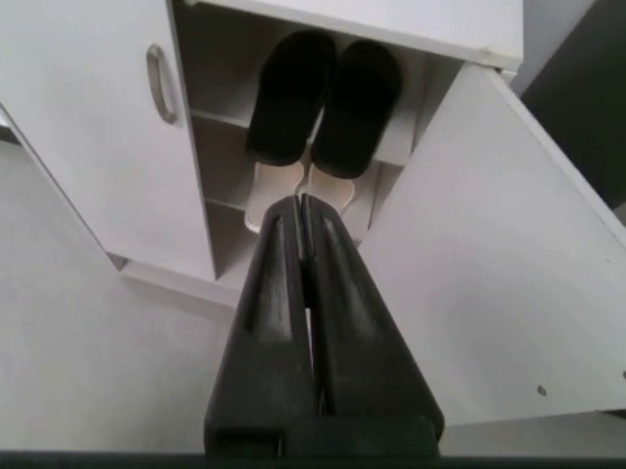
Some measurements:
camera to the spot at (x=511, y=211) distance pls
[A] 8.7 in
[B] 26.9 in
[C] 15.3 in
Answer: [C]
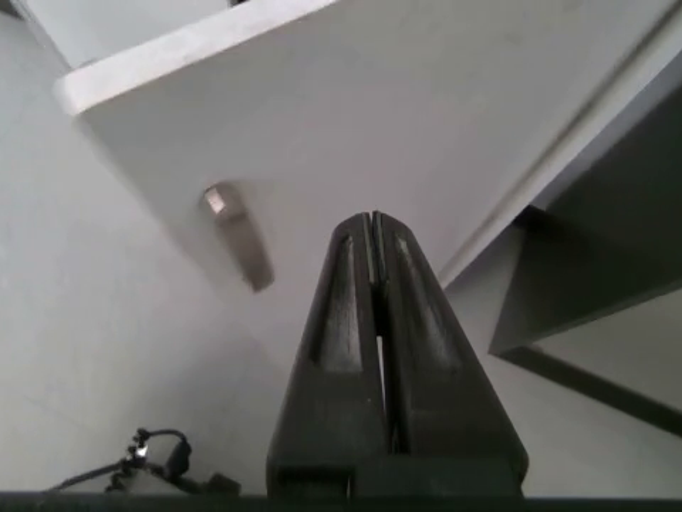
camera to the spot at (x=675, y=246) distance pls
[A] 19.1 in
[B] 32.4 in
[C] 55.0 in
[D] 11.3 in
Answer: [A]
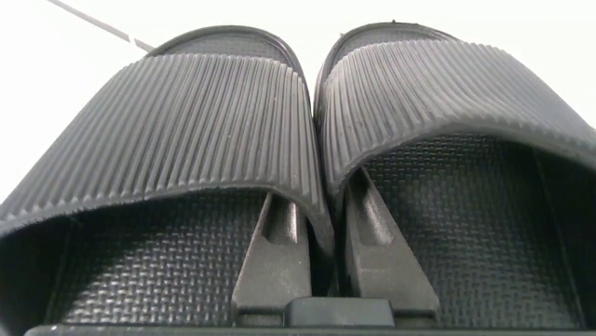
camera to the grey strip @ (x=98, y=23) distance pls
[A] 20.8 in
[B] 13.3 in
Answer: [B]
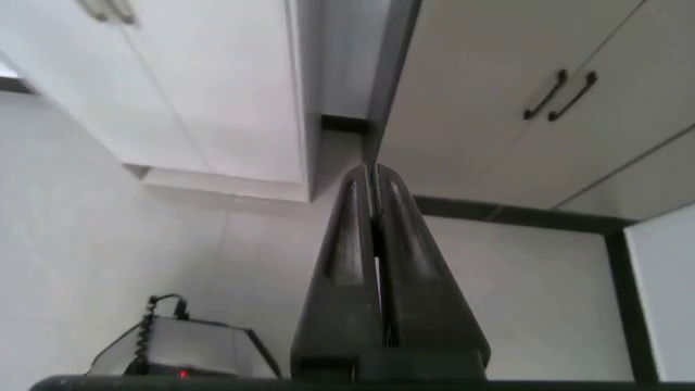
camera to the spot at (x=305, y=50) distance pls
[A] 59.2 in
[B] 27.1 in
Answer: [B]
